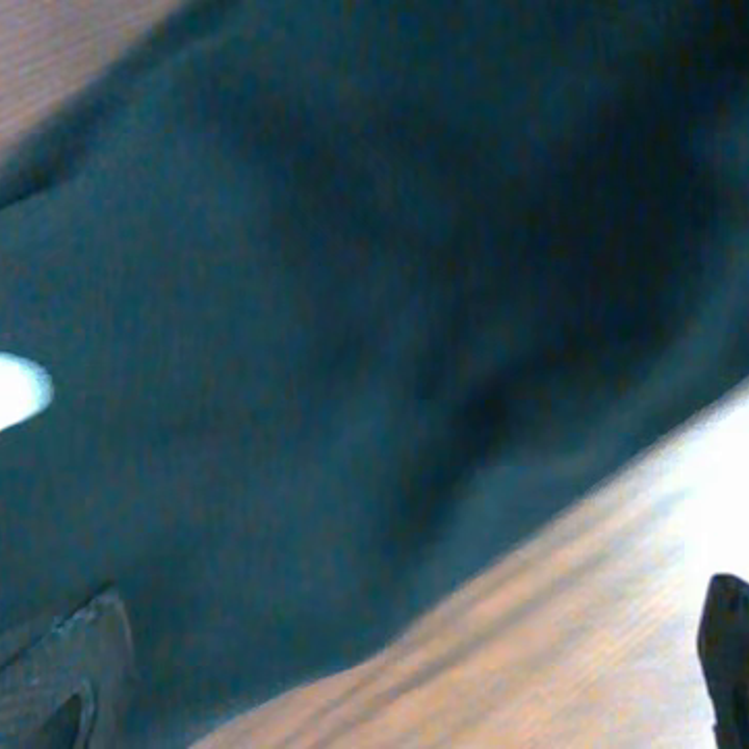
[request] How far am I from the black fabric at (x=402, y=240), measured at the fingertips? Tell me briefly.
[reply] The black fabric at (x=402, y=240) is located 143 millimetres from the end effector's fingertips.
